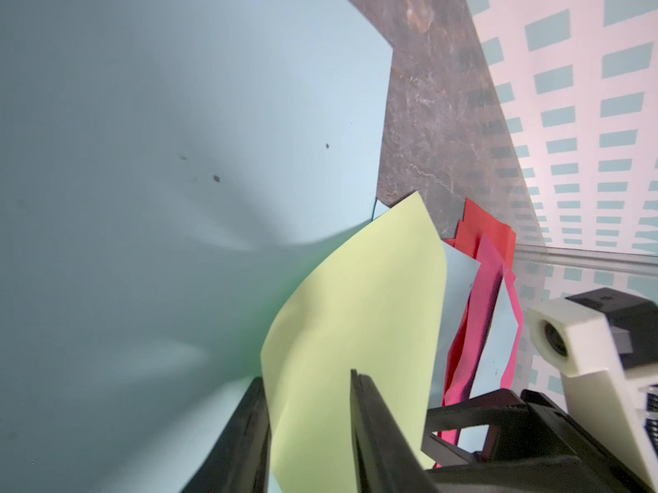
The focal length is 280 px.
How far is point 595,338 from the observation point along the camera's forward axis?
155 mm

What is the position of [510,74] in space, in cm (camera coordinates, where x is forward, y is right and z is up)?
(31.0, 19.5, 17.4)

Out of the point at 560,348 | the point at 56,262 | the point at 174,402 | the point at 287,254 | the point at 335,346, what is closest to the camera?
the point at 56,262

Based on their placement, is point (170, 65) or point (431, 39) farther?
point (431, 39)

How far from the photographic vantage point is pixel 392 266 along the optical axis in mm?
168

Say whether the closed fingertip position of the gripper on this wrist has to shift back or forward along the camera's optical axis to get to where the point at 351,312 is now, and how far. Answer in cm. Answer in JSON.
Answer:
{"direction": "forward", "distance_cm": 4.6}

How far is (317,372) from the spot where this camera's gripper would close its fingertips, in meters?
0.029

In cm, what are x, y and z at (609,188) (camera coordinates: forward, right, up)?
(44.9, 42.0, 8.3)

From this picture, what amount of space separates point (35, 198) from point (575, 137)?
505 millimetres

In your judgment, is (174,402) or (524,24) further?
(524,24)

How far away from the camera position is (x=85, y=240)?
63mm

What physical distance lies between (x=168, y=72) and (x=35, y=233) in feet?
0.165

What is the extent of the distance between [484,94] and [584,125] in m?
0.184

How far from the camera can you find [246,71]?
0.089 metres

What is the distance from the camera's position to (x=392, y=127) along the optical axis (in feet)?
0.513

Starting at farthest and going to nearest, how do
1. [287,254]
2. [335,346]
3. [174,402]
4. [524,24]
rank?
[524,24] > [335,346] > [287,254] > [174,402]

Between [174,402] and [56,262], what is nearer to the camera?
[56,262]

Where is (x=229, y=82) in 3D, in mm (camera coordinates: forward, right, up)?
(85, -32, 50)

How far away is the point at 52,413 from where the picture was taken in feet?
0.203

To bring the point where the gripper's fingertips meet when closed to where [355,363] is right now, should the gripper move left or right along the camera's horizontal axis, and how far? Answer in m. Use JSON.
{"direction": "right", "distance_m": 0.021}

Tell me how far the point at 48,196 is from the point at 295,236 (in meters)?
0.075

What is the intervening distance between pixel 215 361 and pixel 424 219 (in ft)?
0.496

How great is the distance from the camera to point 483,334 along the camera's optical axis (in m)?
0.313

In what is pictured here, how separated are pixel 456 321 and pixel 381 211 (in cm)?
15.0

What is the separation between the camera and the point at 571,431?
0.183 meters

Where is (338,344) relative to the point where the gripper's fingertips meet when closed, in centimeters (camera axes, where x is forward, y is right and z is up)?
(3.9, 1.2, 0.4)

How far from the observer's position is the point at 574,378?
0.586ft
